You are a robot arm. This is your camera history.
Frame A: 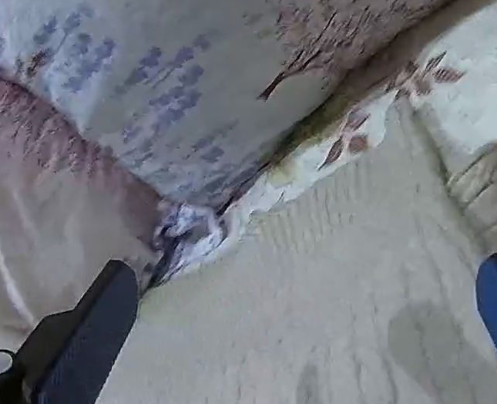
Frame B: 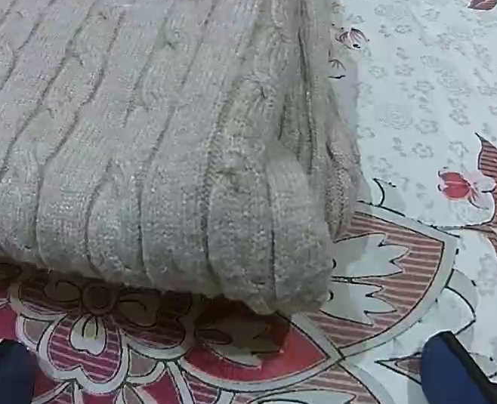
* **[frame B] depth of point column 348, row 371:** 0.109 m.
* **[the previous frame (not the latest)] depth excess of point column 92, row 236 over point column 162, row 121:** 0.070 m.
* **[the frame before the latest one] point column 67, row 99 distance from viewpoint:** 0.296 m.
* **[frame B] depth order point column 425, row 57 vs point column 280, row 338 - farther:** Point column 425, row 57.
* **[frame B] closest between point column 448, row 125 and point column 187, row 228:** Point column 187, row 228.
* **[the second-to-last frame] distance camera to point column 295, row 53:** 0.241 m.
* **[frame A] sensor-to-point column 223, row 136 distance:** 0.294 m.
